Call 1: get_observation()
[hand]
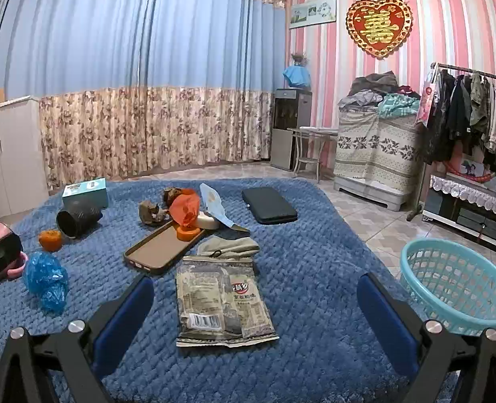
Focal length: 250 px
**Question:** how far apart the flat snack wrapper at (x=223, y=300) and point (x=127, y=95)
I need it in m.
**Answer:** 2.47 meters

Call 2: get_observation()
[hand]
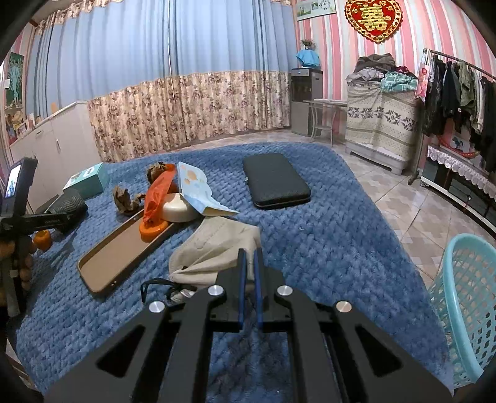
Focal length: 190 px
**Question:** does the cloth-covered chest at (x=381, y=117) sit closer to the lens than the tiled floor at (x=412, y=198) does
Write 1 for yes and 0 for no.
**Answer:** 0

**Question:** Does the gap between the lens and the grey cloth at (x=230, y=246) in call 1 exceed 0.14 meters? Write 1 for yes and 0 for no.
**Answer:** 1

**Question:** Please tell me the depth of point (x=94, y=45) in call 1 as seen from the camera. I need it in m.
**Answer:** 1.68 meters

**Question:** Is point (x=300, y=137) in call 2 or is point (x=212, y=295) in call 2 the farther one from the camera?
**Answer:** Point (x=300, y=137) in call 2

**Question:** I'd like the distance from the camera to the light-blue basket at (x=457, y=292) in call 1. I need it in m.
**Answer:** 0.35 meters

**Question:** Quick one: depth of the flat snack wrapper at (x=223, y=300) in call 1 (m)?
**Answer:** 0.24 meters

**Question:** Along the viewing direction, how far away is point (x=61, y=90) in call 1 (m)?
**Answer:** 1.65 meters

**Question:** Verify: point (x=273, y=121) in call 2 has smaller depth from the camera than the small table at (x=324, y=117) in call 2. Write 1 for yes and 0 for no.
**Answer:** 0

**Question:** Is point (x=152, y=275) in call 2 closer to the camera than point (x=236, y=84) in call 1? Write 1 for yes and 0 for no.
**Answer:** 1

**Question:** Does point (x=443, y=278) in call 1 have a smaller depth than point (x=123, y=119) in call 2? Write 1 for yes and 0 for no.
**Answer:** 1

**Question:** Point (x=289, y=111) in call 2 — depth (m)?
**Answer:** 2.74 meters

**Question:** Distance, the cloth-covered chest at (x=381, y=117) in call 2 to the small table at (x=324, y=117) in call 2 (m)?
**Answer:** 1.02 meters

